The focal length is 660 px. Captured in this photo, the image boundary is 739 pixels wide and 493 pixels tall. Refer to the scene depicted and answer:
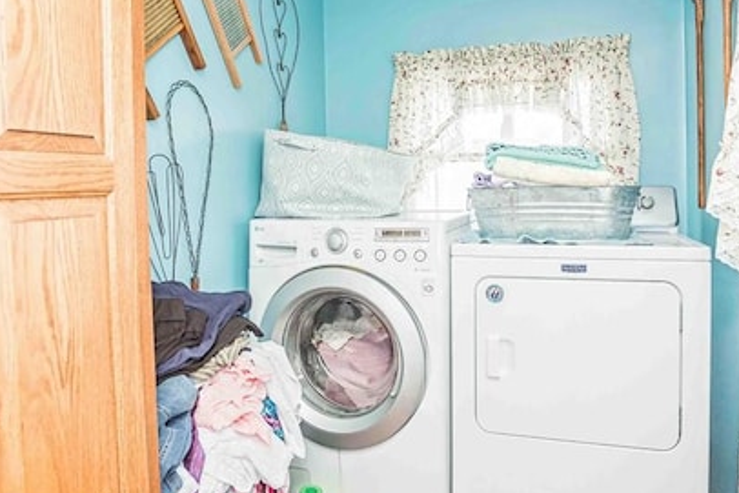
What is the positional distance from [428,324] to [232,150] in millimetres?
997

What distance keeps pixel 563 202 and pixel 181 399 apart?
1.50 meters

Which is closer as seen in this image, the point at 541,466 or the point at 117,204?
the point at 117,204

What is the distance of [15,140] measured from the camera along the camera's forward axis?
2.90 feet

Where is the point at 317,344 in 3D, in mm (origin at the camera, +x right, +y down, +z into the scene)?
(-192, 361, 2459)

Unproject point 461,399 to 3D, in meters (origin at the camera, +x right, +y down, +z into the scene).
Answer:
(0.31, 0.52, 2.28)

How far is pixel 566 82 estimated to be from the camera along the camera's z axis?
3.05 metres

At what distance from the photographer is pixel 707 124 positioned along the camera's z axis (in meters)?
2.46

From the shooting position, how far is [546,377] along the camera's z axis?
85.8 inches

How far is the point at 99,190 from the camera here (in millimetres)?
1043

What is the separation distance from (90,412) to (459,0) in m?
2.73

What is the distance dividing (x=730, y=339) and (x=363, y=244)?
1.21 meters

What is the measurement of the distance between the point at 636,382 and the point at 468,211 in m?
1.02

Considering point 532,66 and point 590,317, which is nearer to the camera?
point 590,317

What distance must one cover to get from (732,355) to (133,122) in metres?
1.89

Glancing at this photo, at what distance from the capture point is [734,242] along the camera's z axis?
1.72 meters

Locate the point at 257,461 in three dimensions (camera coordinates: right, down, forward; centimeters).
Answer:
(-27, 52, 162)

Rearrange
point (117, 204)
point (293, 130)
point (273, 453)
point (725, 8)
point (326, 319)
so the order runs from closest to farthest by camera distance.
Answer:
point (117, 204) → point (273, 453) → point (725, 8) → point (326, 319) → point (293, 130)

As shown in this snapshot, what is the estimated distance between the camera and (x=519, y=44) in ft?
10.2

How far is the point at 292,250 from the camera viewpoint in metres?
2.36

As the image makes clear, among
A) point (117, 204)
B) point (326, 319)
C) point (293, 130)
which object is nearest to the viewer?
point (117, 204)

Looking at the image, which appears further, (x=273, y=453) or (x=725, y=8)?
(x=725, y=8)

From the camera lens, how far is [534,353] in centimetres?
219
